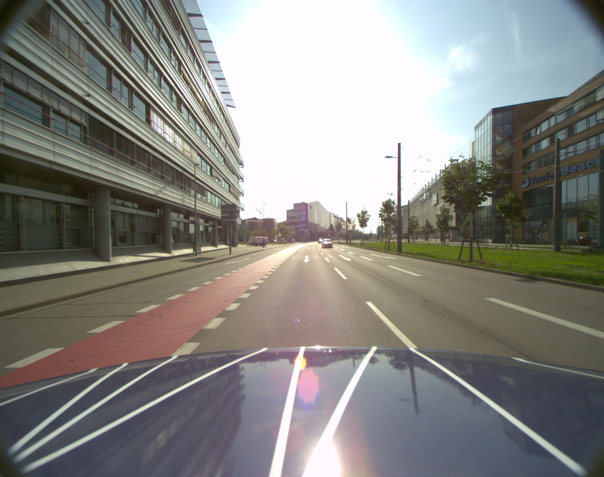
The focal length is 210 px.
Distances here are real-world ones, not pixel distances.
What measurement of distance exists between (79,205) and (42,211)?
126 cm

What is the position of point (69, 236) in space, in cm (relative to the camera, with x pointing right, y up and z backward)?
(-1130, 21, -1026)

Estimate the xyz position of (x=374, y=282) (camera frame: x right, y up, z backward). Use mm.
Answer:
(2625, -1510, -7777)

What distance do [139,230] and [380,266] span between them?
15869 mm

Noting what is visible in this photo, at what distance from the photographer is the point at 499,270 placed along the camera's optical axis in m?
9.02

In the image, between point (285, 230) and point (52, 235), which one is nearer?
point (52, 235)

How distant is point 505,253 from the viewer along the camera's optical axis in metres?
19.4

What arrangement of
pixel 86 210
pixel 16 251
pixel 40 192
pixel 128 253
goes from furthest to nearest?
1. pixel 128 253
2. pixel 86 210
3. pixel 40 192
4. pixel 16 251

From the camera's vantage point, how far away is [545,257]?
15.1 meters

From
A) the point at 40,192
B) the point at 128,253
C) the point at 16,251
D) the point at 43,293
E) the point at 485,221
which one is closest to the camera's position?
the point at 43,293

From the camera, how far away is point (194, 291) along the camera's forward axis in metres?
7.25

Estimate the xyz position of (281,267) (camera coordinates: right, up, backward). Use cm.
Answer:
(-135, -161, -1304)

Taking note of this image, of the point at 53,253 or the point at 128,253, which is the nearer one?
the point at 53,253

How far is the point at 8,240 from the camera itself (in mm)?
7858

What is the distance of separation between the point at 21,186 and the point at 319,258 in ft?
50.8

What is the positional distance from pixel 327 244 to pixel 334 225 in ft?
117

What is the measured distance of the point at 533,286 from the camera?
639cm

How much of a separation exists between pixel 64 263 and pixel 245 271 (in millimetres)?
7662

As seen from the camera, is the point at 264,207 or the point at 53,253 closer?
the point at 53,253

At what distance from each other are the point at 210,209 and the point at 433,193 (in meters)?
82.6

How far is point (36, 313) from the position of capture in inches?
213

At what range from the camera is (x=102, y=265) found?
10.8 meters

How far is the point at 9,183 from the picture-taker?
788cm
